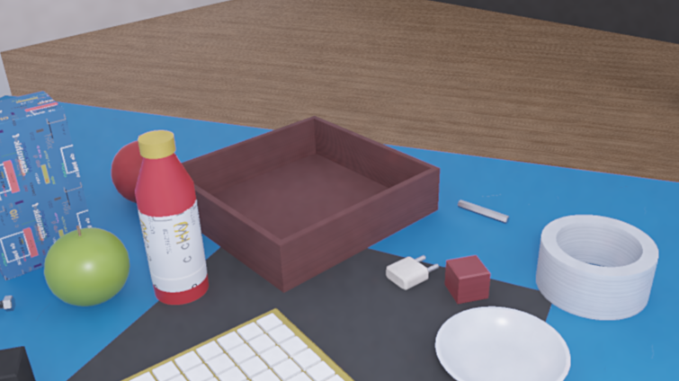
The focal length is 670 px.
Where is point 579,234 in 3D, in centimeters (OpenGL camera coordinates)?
(23.6, -4.3, -65.3)

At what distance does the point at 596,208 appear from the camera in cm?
76.2

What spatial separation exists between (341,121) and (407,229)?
1999 millimetres

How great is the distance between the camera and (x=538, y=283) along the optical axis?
634 mm

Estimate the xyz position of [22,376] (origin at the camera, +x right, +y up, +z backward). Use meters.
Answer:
(-0.240, -0.141, -0.509)

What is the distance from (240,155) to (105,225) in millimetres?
175

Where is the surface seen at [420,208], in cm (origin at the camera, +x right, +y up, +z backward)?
(9.0, -2.0, -74.3)

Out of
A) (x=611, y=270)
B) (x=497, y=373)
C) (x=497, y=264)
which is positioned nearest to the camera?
(x=497, y=373)

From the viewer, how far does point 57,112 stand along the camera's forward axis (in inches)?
25.24

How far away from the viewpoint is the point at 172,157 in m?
0.579

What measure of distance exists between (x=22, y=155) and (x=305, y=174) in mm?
334

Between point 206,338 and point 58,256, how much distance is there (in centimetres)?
15.2

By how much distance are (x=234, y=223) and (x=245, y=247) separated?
27 mm

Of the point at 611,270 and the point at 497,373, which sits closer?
the point at 497,373

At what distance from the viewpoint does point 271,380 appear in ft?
1.693

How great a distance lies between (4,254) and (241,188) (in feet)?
0.893

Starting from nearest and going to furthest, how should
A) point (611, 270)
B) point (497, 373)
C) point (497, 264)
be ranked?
point (497, 373)
point (611, 270)
point (497, 264)

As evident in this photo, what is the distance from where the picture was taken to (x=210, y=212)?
702 mm

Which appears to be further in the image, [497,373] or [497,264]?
[497,264]

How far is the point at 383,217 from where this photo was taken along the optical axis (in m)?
0.704

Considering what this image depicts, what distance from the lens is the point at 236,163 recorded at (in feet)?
2.683

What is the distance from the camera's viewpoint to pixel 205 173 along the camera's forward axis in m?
0.793
